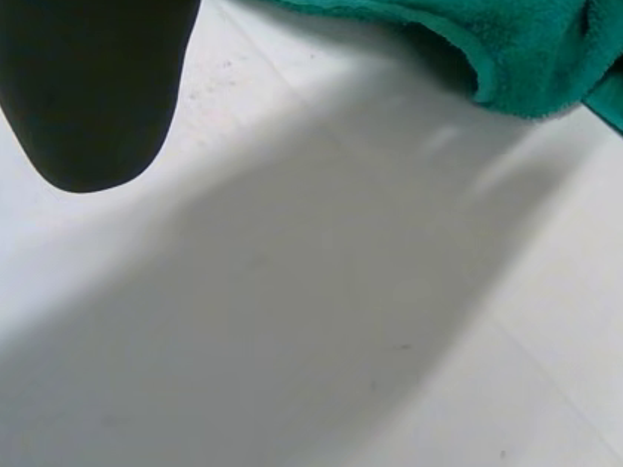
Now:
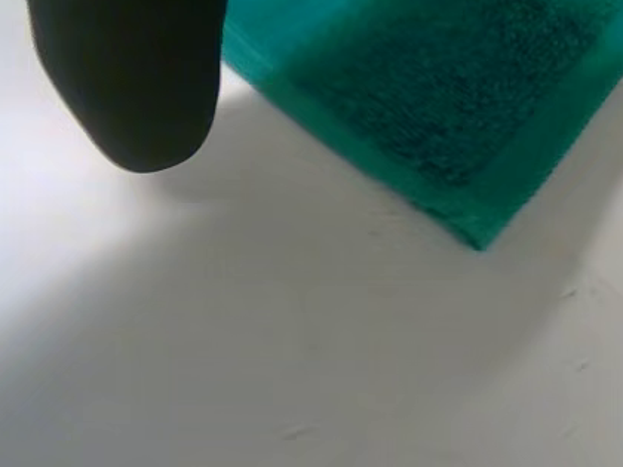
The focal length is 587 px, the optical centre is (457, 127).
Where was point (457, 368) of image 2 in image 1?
[231, 187]
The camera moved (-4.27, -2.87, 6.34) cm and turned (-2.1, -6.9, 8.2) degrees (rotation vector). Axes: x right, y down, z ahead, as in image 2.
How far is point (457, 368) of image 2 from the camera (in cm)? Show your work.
In image 1: (231, 187)
Lens distortion: small
With the camera's turn undone = (231, 187) rotated by (2.1, 6.9, -8.2) degrees = (318, 189)
Disparity in y = 189 - 368 = -179 px
Pixels from centre = 189 - 127 = 62 px
Depth = (focal length * move down - pixels from centre * move ahead) / disparity = (587 * (-2.87) - 62 * 6.34) / (-179) = (-1684.69 - 393.08) / (-179) = -2077.77 / (-179) = 11.6 cm
